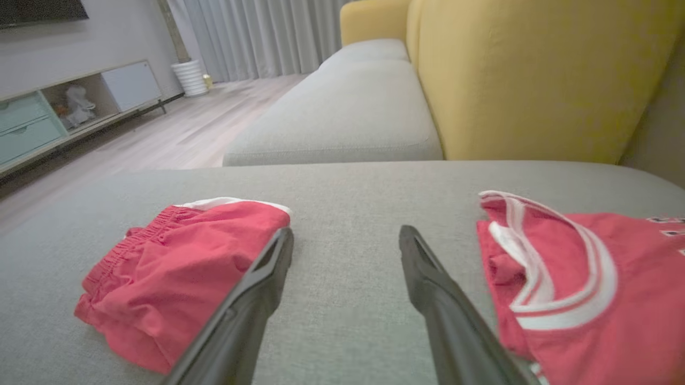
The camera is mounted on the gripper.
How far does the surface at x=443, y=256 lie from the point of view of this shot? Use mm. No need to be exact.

252

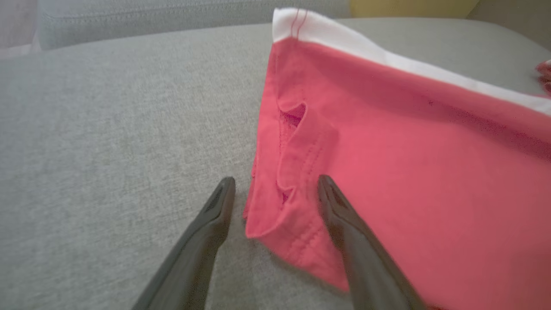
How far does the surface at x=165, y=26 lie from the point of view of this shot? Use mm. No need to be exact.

302

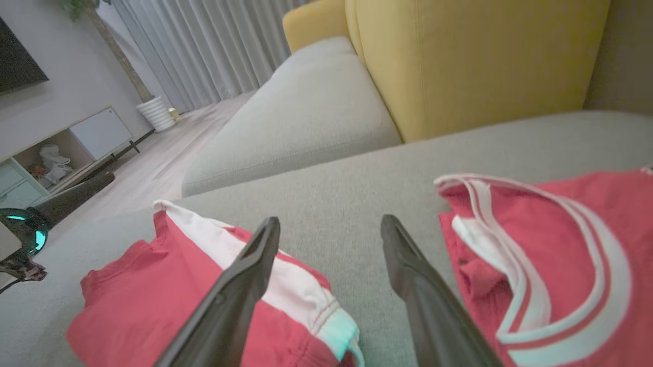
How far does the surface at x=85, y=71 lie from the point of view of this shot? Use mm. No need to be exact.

2452

